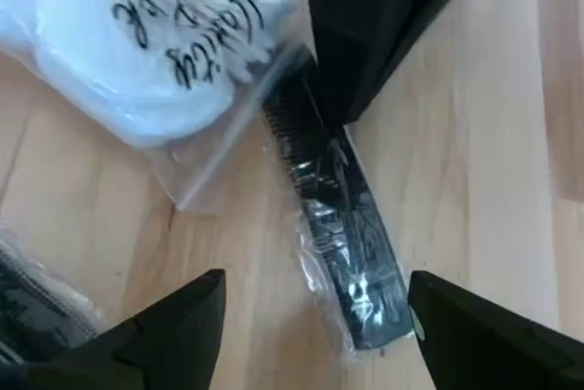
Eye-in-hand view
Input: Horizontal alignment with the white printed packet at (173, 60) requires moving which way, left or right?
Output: Easy: left.
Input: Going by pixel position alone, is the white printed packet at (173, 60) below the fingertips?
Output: No.
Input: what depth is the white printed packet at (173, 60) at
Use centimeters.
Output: I'd say 12.8 cm.
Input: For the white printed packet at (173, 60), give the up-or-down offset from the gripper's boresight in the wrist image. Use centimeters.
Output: Moving 5.9 cm up aligns it.
